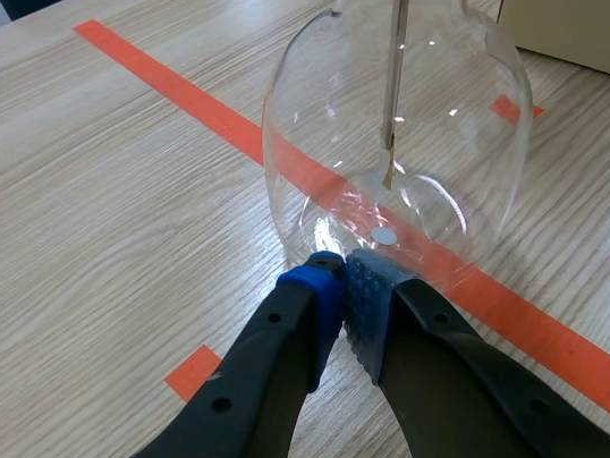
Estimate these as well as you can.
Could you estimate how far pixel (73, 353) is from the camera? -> It's roughly 17.9 cm from the lens.
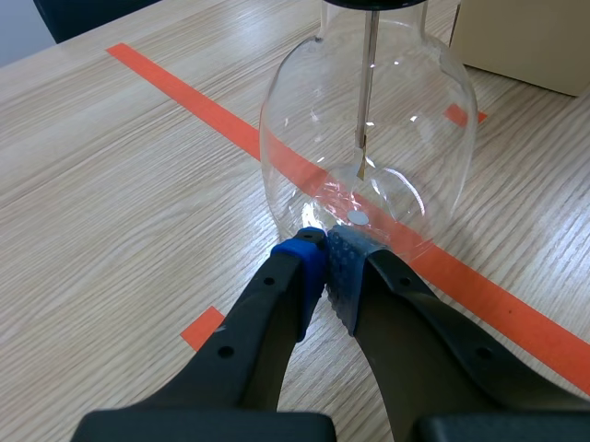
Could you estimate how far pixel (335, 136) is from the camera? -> It's roughly 13.2 cm from the lens.
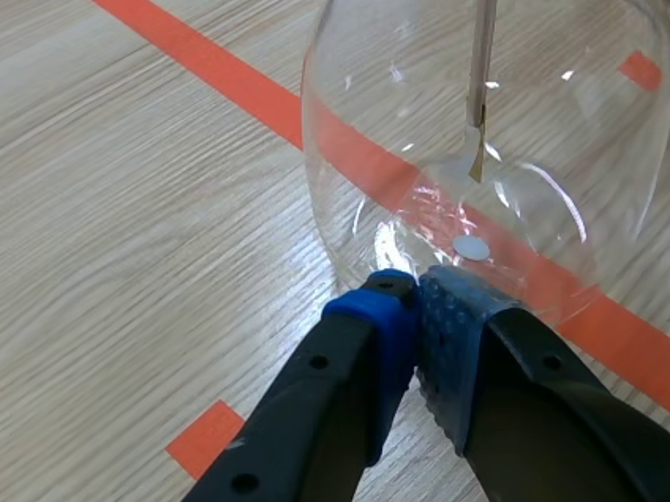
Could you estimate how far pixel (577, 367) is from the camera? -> It's roughly 8.8 cm from the lens.
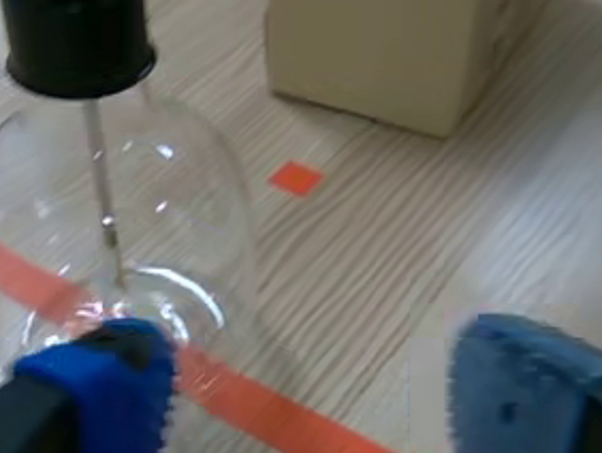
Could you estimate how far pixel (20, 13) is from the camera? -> It's roughly 20.4 cm from the lens.
